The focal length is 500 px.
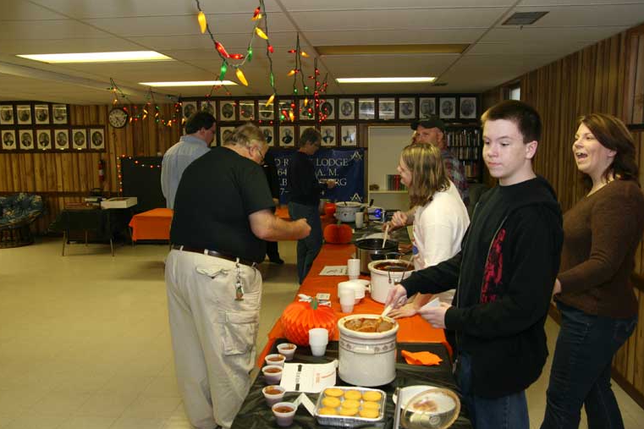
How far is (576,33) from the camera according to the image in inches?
150

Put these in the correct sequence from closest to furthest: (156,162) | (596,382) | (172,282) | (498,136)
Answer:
(498,136) → (596,382) → (172,282) → (156,162)

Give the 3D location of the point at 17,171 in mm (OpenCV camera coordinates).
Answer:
(-5832, -827, 9580)

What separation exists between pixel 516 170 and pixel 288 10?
218 centimetres

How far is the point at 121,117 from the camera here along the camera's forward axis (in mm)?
9247

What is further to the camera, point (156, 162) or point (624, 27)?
point (156, 162)

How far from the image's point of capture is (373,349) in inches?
62.3

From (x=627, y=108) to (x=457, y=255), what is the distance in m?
2.71

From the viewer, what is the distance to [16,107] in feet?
30.8

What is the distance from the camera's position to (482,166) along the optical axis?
815 centimetres

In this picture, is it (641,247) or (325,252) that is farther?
(325,252)

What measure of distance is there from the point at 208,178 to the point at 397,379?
1.38 m

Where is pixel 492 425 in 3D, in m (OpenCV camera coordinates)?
(0.55, 0.68, 1.60)

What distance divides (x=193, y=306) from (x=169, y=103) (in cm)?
739

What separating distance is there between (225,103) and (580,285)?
310 inches

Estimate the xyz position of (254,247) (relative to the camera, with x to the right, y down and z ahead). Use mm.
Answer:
(-359, 175, 2646)

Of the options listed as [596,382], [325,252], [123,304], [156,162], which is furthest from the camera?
[156,162]

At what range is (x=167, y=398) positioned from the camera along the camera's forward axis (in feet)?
11.4

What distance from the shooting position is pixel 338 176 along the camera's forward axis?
8.91 meters

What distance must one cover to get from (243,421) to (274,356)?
0.35 metres

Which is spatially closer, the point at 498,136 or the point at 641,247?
the point at 498,136

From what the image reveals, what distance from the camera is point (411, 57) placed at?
4951 mm

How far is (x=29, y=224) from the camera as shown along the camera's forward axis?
8950mm
